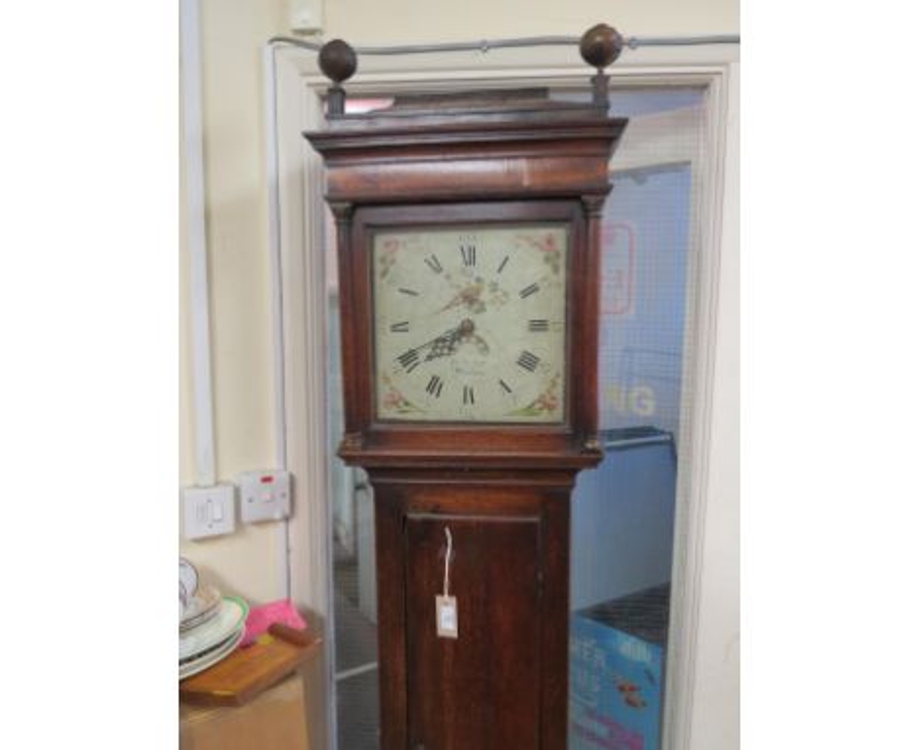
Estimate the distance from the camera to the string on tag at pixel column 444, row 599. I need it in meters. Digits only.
1.12
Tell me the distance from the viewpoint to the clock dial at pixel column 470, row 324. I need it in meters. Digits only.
1.07
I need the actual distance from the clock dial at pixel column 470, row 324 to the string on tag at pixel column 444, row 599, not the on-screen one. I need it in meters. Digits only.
0.43
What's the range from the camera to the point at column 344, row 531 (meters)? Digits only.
1.55
